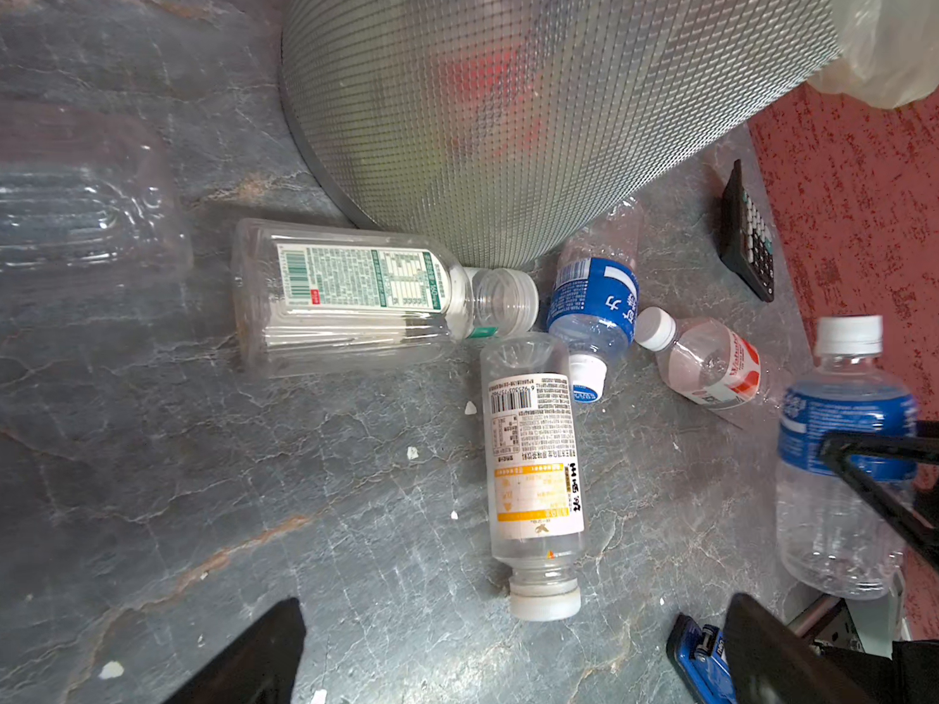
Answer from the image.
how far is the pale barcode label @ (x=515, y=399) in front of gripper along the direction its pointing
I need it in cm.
15.2 cm
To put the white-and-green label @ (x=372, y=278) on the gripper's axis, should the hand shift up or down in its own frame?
up
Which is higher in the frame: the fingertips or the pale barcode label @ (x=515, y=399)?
the pale barcode label @ (x=515, y=399)
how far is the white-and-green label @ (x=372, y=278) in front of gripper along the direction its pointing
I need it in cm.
13.5 cm
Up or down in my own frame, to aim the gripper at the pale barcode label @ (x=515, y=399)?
down
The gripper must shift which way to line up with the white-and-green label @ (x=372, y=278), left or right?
left
